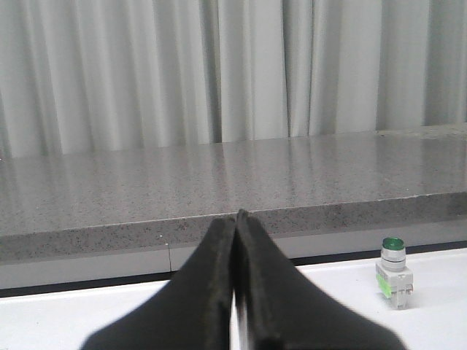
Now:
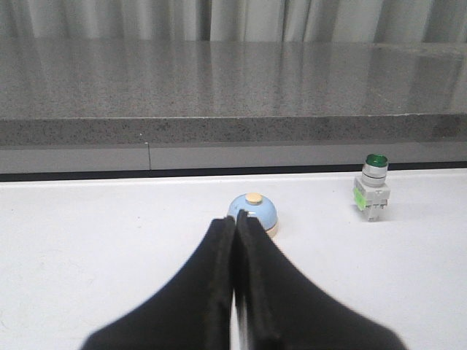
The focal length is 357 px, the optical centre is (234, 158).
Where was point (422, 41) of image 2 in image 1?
[422, 124]
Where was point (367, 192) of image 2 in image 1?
[390, 278]
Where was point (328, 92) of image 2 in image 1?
[337, 181]
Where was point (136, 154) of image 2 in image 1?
[157, 256]
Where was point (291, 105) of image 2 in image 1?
[302, 196]
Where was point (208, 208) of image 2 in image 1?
hidden
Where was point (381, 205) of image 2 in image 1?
[407, 291]
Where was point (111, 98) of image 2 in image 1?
[133, 204]
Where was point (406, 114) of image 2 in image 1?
[415, 196]
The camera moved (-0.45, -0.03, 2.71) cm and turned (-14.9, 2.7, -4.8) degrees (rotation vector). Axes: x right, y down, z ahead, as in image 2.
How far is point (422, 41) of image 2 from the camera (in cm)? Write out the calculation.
In image 1: (422, 124)
Lens distortion: small
Without the rotation = (422, 124) rotated by (14.9, -2.7, 4.8) degrees = (417, 44)
Shift in x = 417 - 422 = -5 px, too small to triangulate
Estimated depth ~ 113.5 cm
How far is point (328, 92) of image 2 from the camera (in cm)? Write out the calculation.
In image 1: (337, 181)
Lens distortion: small
Without the rotation = (337, 181) rotated by (14.9, -2.7, 4.8) degrees = (322, 96)
Shift in x = 322 - 328 = -6 px, too small to triangulate
Estimated depth ~ 60.3 cm
